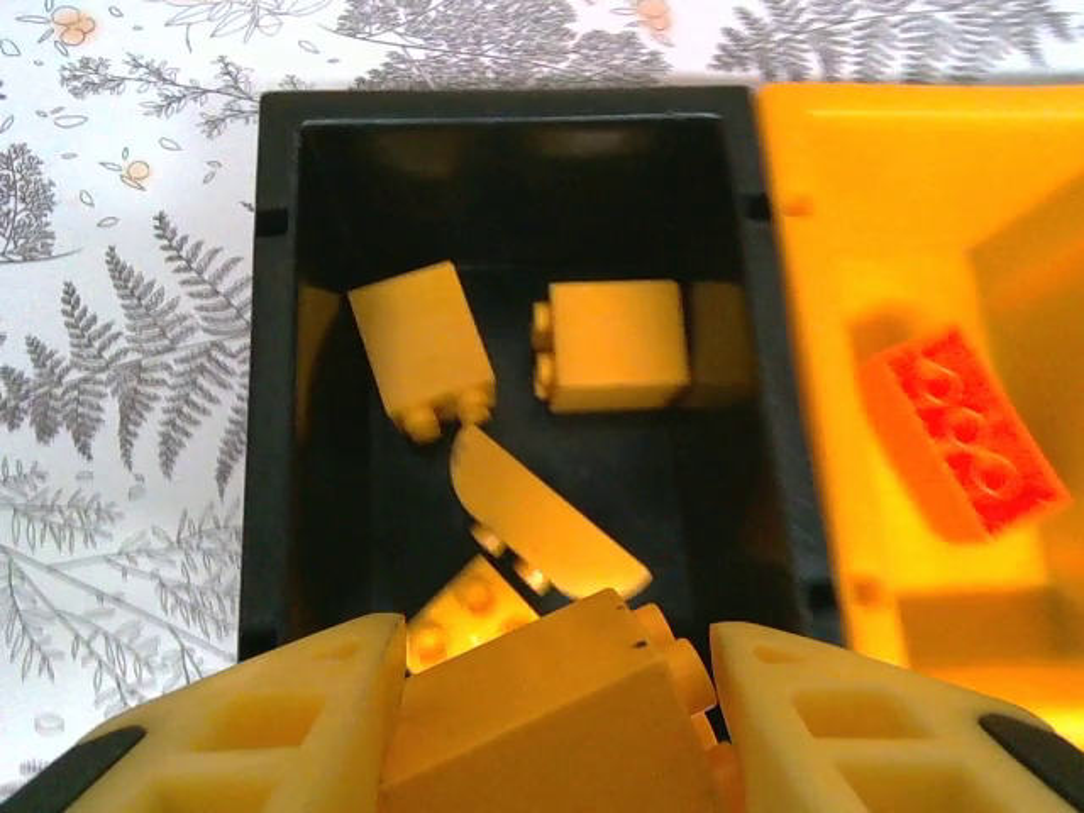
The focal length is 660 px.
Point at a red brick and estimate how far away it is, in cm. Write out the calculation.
Position in the image: (957, 432)
Edges: (895, 346), (1010, 525)
Span in the image = sqrt((1010 - 895)**2 + (525 - 346)**2) = 213 px
Actual span ~ 6.4 cm
Depth = focal length * actual span / span in the image = 660 * 6.4 / 213 = 19.8 cm
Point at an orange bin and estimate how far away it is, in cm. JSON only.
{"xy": [847, 170], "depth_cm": 18.2}
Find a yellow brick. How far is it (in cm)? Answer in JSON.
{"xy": [525, 746], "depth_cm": 8.2}
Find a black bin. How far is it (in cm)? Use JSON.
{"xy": [271, 339], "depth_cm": 13.9}
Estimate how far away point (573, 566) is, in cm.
17.5
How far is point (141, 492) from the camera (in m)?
0.20
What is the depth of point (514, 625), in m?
0.16
